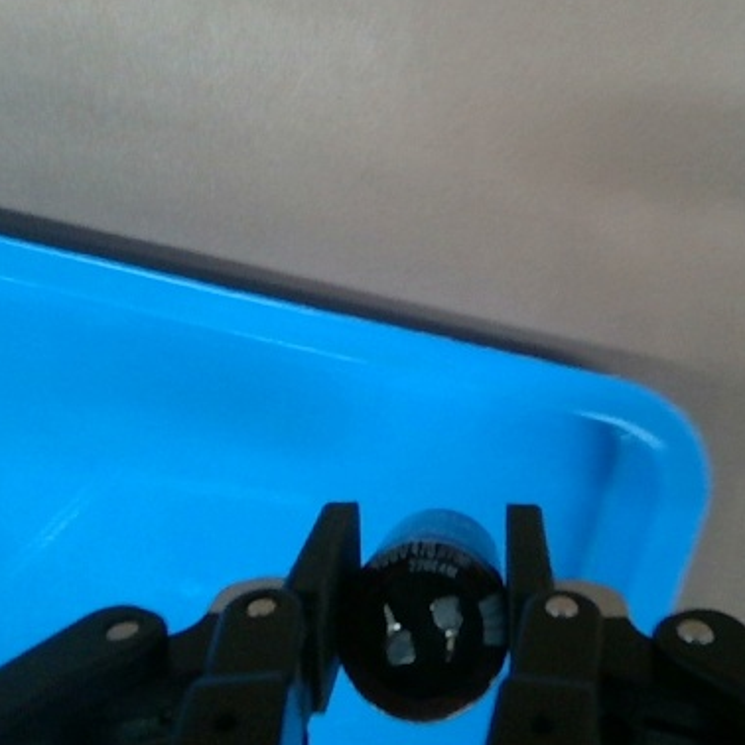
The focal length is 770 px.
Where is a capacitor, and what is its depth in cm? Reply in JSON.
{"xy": [418, 633], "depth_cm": 12.4}
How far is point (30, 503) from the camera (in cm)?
28.7
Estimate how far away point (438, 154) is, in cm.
24.7
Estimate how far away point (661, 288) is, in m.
0.25
